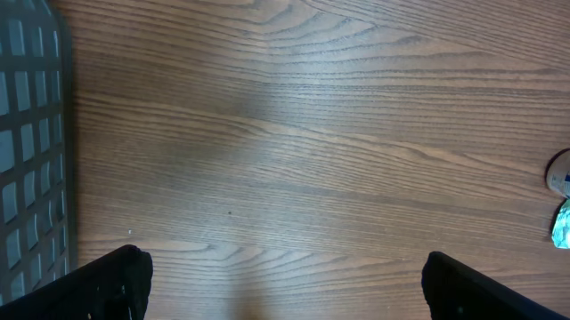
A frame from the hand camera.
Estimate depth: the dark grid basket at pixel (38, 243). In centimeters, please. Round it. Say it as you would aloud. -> twenty-three centimetres
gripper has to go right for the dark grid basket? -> no
